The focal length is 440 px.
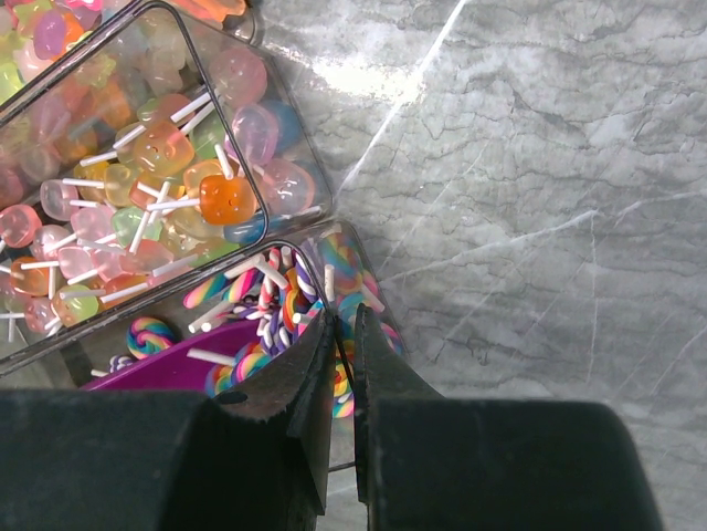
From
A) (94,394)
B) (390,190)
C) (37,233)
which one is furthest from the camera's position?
(37,233)

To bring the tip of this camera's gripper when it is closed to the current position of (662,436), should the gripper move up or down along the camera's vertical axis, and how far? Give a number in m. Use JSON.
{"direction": "down", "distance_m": 0.050}

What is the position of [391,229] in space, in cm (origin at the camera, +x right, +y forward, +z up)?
(1.2, 18.2, 1.4)

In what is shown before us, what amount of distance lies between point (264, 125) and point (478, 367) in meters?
0.131

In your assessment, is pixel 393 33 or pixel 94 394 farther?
pixel 393 33

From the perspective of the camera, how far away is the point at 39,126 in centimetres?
18.7

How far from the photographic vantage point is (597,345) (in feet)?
0.556

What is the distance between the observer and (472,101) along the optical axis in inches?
6.39

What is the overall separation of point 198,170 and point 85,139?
64mm

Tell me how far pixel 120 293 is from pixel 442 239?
0.156 metres

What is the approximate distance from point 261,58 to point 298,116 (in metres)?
0.026

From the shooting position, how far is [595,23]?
0.479ft

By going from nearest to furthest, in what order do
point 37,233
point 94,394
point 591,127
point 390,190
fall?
point 94,394
point 591,127
point 390,190
point 37,233

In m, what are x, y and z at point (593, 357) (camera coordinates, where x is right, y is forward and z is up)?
(0.092, 0.171, -0.037)

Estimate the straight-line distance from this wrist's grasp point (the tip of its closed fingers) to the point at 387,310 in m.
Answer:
0.044

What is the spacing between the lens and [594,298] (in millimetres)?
166

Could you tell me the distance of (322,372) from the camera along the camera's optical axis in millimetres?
93

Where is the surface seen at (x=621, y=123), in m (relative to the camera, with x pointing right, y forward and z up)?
(0.091, 0.150, 0.049)

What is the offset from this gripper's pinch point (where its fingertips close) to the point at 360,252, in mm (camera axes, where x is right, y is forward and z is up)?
(5, 35, 23)

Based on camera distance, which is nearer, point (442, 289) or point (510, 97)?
point (510, 97)

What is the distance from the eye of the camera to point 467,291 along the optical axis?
0.179 metres

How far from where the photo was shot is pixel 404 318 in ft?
0.622

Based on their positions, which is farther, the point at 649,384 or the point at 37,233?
the point at 37,233

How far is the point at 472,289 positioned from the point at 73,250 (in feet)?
0.633

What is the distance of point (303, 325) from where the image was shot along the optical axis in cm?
15.9

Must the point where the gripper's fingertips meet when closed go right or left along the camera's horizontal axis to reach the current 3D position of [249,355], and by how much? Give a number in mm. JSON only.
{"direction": "left", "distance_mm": 39}

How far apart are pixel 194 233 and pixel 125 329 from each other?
0.088 meters
